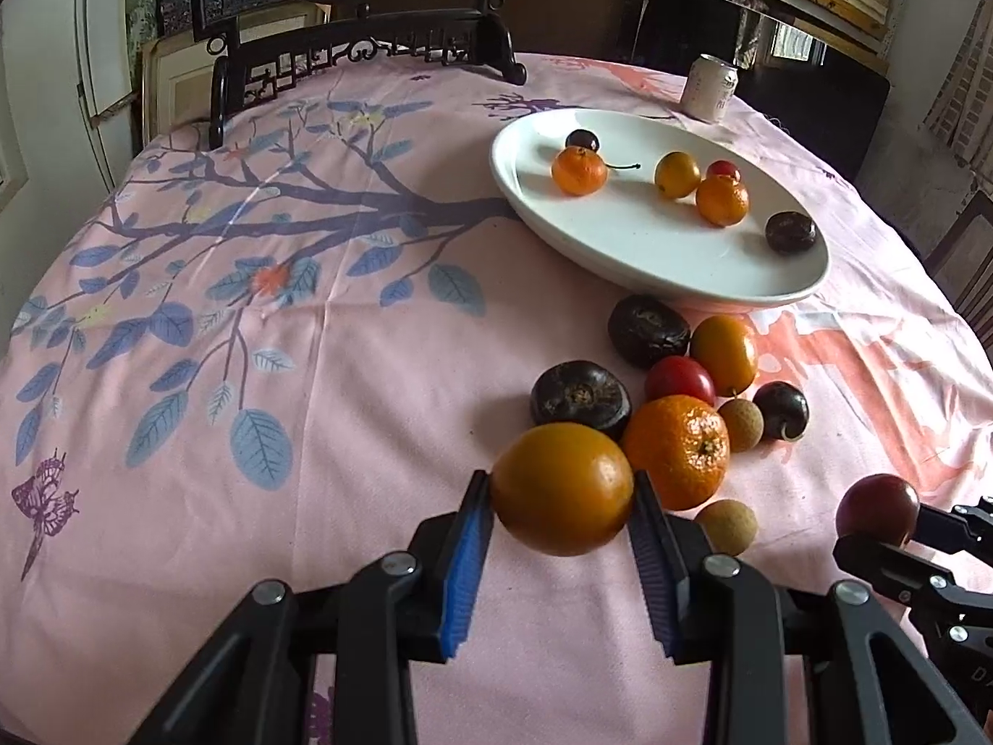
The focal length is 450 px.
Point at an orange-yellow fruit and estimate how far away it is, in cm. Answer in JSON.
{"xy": [562, 487], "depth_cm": 10.0}
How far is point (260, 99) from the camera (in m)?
0.362
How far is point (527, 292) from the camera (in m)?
0.236
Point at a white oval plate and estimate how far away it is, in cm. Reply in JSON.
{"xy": [630, 247], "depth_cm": 27.0}
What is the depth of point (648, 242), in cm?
27.7
